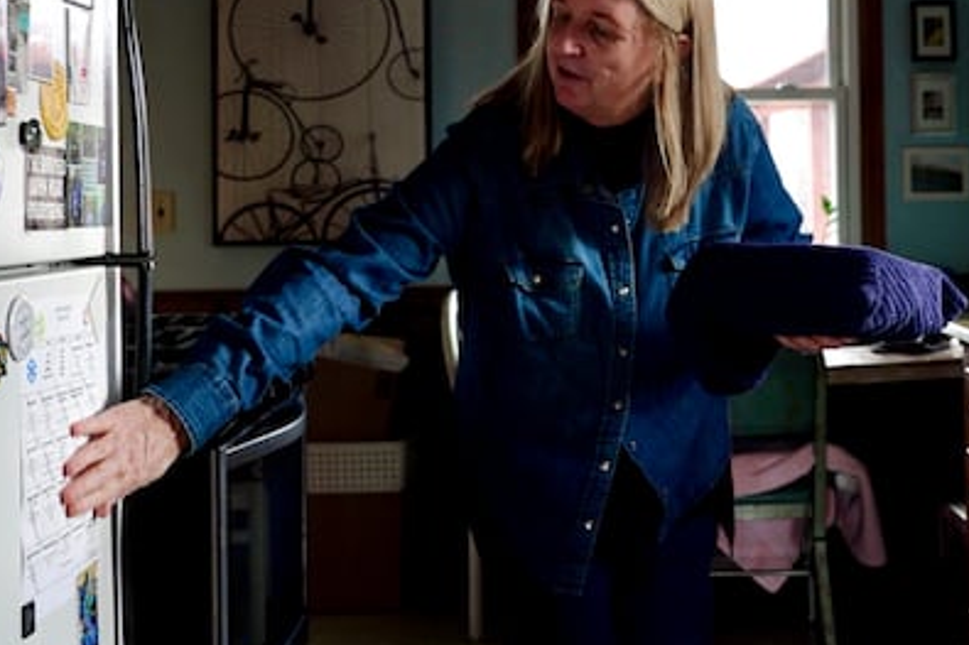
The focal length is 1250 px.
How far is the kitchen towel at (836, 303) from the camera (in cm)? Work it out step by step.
Edges: (680, 350), (945, 272)
True size ≈ 30.2 cm
Size in pixels = √((945 − 680)² + (350 − 272)²) = 276 px
Distance from the camera = focal length × true size ÷ size in pixels = 1250 × 30.2 ÷ 276 = 136.8 cm
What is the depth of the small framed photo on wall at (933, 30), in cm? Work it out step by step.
Edges: (933, 0), (933, 62)
True size ≈ 20.2 cm
Size in pixels = 62 − 0 = 62 px
Distance from the camera = focal length × true size ÷ size in pixels = 1250 × 20.2 ÷ 62 = 407.3 cm
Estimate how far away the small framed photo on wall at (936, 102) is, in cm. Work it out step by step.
Edges: (933, 72), (933, 133)
True size ≈ 19.7 cm
Size in pixels = 133 − 72 = 61 px
Distance from the camera = focal length × true size ÷ size in pixels = 1250 × 19.7 ÷ 61 = 403.7 cm
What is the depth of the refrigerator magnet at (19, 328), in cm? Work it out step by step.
Edges: (20, 295), (20, 361)
True size ≈ 6.2 cm
Size in pixels = 361 − 295 = 66 px
Distance from the camera = focal length × true size ÷ size in pixels = 1250 × 6.2 ÷ 66 = 117.4 cm
